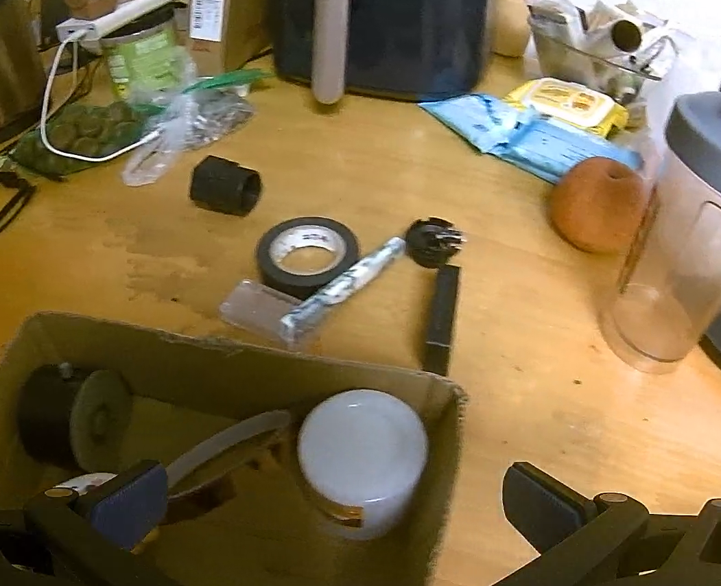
**Can you tell how far the spot at (x=379, y=493) is from the camera?
A. 20 centimetres B. 13 centimetres**
A.

**How far away does the spot at (x=401, y=418) sit from the point where this was shot?
A. 5 centimetres B. 10 centimetres C. 22 centimetres D. 2 centimetres**
C.

**Figure out the depth difference between the spot at (x=156, y=377) and the closer spot at (x=326, y=474)
A. 13 centimetres B. 28 centimetres C. 6 centimetres**
C.

**Would you say the spot at (x=365, y=213) sits under 96 centimetres away from the camera?
A. No B. Yes**
B.

**Which is closest to the camera between the spot at (x=12, y=282) and the spot at (x=147, y=46)?
A. the spot at (x=147, y=46) B. the spot at (x=12, y=282)**
B.

**What's the distance between the spot at (x=401, y=418) and the spot at (x=326, y=474)?
A. 7 centimetres B. 4 centimetres**
B.

